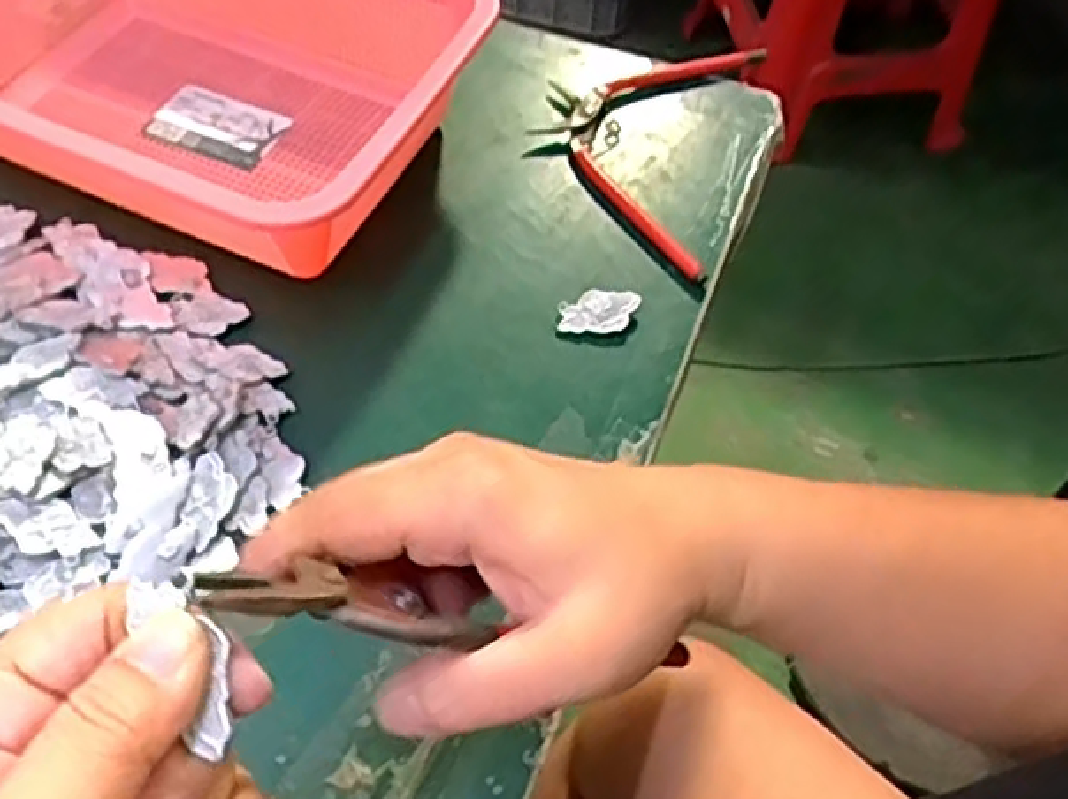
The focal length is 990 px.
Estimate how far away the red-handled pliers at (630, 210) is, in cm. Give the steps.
Edge pixels: (527, 132), (766, 51)
Real span across the line of sight ≈ 13.6 cm
Apparent span = √((766 - 527)² + (132 - 51)²) = 252 px
Depth = focal length × real span / apparent span = 990 × 13.6 / 252 = 53.4 cm
